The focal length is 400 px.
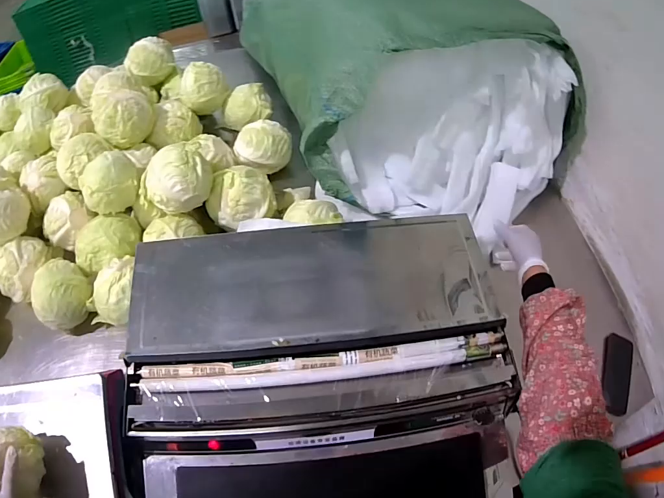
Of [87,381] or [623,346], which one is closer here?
[87,381]

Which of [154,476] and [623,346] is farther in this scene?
[623,346]

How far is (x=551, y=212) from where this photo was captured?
84.4 cm

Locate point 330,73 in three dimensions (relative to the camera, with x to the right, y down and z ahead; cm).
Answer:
(0.3, -27.1, 57.5)

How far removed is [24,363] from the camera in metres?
0.552

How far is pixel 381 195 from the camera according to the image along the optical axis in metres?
0.680

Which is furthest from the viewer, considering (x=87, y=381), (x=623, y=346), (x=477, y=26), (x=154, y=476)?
(x=623, y=346)

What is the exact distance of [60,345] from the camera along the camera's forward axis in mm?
584

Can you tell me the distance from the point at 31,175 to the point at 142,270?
37.1 centimetres

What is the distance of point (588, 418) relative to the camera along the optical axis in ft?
0.980

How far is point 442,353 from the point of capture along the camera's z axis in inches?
18.01

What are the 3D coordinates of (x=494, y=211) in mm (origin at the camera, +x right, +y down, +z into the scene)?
(297, -69, 680)

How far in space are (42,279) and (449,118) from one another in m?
0.732

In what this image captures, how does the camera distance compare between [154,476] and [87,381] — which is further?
[87,381]

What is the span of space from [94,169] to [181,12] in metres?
1.555

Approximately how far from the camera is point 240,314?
467 mm

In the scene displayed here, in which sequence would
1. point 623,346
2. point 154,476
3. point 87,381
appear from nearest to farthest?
point 154,476 < point 87,381 < point 623,346

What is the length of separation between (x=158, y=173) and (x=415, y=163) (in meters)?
0.416

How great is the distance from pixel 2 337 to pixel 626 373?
48.88 inches

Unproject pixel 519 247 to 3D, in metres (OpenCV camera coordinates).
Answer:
(0.279, -0.006, 0.545)

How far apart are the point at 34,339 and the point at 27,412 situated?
8.55 inches

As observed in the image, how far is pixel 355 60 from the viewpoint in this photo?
531mm

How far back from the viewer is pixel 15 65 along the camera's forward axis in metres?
1.741
